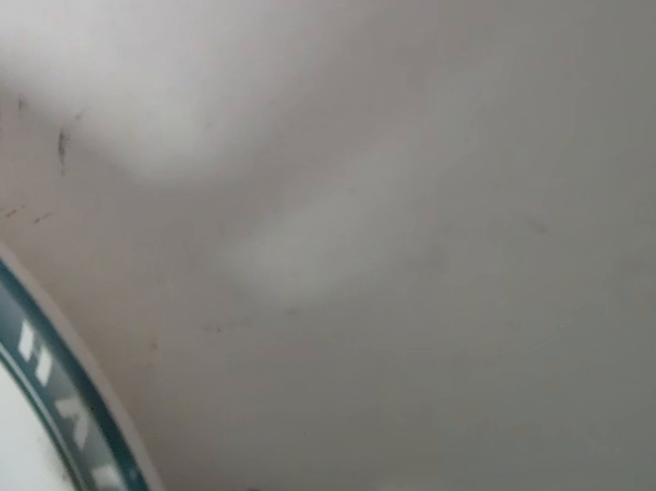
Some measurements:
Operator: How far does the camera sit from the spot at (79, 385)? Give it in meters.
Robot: approx. 0.085 m
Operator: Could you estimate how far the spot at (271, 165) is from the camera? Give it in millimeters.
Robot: approx. 95 mm
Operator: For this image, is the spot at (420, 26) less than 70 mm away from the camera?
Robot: no
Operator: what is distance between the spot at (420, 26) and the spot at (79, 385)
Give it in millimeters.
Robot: approx. 63 mm
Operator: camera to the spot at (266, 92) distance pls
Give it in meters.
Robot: approx. 0.094 m
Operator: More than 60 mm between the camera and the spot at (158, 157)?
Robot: yes
